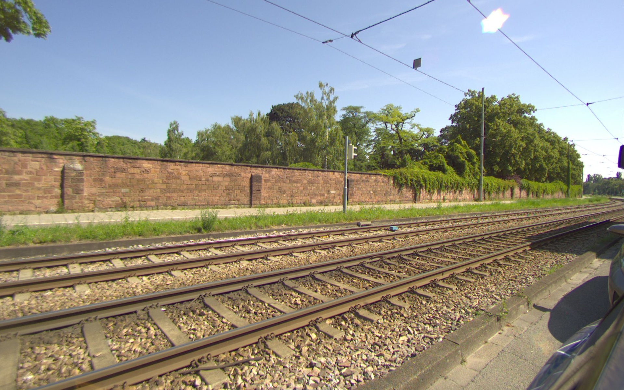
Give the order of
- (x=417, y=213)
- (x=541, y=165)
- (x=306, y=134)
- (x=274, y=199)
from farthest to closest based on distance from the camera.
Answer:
1. (x=541, y=165)
2. (x=306, y=134)
3. (x=274, y=199)
4. (x=417, y=213)

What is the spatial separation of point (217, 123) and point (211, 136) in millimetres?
10426

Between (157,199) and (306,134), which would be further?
(306,134)

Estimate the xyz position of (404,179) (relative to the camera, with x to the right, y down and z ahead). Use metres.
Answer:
(7.17, -0.86, 23.92)

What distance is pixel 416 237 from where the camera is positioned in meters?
9.79

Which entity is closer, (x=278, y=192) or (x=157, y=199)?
(x=157, y=199)

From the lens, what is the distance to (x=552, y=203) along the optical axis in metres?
30.0

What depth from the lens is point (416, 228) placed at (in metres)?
12.3

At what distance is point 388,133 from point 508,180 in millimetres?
17148

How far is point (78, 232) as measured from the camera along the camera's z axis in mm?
6933

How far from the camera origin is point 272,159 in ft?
156

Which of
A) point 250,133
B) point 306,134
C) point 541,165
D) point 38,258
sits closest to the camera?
point 38,258

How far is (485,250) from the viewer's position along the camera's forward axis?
8.18 metres

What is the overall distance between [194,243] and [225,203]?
7.85 meters

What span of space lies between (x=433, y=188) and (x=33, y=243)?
86.1 ft

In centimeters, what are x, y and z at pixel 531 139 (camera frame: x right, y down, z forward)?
(3243, -721, 4681)

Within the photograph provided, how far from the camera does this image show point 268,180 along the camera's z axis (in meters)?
16.5

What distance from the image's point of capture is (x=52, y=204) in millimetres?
10957

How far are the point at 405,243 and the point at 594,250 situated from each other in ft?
13.9

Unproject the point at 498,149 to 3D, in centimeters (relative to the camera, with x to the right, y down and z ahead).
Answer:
(2662, -556, 4500)

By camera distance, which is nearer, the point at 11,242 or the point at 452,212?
the point at 11,242

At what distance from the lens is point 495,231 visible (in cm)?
1078

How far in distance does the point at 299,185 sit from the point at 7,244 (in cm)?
1289
